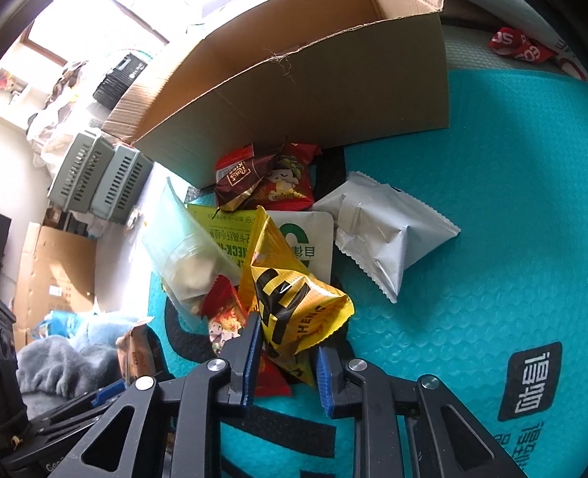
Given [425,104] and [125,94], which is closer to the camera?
[425,104]

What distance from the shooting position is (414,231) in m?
0.10

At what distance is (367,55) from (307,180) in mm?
84

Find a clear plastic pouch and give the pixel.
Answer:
(186, 254)

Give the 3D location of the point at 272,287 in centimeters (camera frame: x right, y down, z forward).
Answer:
(-0.9, 2.0, 9.9)

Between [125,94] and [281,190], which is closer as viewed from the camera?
[281,190]

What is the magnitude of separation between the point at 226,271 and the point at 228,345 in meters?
0.06

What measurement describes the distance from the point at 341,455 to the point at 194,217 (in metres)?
0.18

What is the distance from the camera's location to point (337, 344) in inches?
3.50

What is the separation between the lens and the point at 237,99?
0.12 m

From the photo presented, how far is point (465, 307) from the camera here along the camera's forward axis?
0.09 m

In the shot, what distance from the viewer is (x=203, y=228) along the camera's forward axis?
0.15 meters

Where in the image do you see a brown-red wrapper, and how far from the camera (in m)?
(237, 176), 0.137 m

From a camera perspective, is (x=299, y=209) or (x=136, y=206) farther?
(x=136, y=206)

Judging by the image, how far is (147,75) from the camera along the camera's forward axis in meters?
0.18

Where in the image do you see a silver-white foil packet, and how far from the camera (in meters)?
[382,231], 0.098 meters

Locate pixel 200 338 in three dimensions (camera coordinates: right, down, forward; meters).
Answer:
(-0.074, 0.077, 0.168)

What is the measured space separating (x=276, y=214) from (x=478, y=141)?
0.14 meters

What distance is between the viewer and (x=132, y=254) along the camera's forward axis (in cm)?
105.2

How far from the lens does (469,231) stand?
0.342ft

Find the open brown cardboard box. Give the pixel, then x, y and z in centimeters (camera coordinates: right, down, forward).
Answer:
(311,86), at (1.0, -8.1, 10.9)

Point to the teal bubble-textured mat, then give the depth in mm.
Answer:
(487,224), 100 mm
